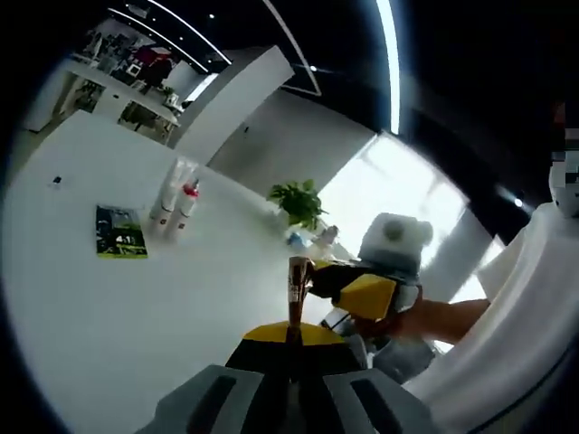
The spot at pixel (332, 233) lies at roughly 3.5 feet from the camera.
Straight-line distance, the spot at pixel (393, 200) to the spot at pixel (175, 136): 10.5 feet.
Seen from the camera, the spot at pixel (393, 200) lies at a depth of 7.5 feet.
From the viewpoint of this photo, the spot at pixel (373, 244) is 0.7 feet away.
